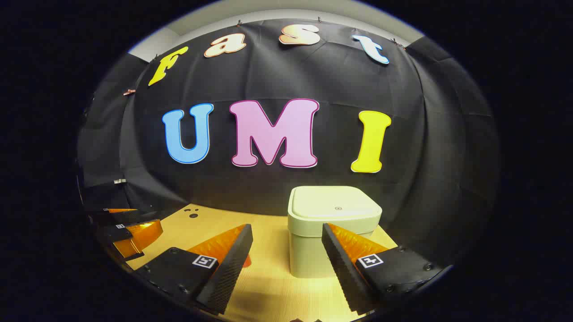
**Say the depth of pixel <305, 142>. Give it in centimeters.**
54.0cm

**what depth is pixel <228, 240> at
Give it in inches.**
3.8in

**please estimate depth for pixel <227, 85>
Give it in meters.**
0.473m

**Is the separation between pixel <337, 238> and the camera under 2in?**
No

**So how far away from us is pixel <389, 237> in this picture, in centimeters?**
42.4cm

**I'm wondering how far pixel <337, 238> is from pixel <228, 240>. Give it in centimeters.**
9.3cm

